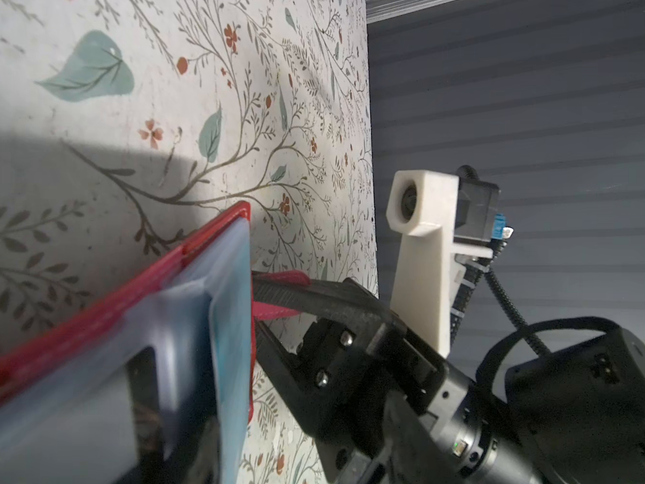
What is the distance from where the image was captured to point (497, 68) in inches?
23.94

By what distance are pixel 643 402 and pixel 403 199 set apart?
4.91 inches

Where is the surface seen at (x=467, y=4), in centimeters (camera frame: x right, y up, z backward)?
(27.4, 42.5, -61.8)

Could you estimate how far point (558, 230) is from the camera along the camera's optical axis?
0.596m

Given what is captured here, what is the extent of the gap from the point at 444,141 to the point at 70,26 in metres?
0.644

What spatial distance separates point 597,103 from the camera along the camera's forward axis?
568 millimetres

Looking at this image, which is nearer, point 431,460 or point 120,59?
point 431,460

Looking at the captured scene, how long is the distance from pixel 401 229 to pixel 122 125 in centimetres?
13.2

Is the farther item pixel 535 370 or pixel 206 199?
pixel 535 370

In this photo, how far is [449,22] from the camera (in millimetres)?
628

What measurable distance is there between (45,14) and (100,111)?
2.6 centimetres

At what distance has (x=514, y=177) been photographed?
0.610 metres

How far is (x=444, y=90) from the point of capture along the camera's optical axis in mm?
636

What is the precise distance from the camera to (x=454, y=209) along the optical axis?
0.533ft

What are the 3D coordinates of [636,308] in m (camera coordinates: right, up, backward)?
(0.515, -0.101, -0.573)

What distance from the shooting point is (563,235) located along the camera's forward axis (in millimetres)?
594

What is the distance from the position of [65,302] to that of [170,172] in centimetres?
6.0

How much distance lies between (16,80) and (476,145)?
67.3 cm

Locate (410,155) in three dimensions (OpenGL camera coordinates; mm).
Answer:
(175, 165, -661)

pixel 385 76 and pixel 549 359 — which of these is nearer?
pixel 549 359

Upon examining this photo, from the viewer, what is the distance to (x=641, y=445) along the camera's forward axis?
144 mm

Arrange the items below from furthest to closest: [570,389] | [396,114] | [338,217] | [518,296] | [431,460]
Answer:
[396,114] → [518,296] → [338,217] → [570,389] → [431,460]

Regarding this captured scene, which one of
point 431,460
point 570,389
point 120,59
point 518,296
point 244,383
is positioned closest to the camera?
point 431,460
